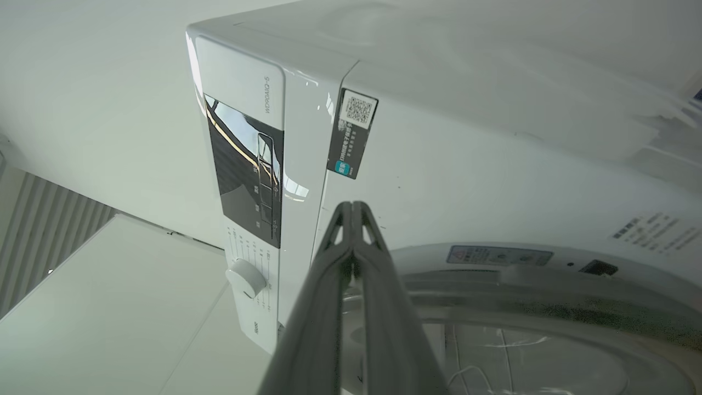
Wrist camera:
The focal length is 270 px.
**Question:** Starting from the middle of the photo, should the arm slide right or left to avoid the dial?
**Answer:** Right.

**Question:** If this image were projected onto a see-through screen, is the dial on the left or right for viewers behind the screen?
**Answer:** Right.

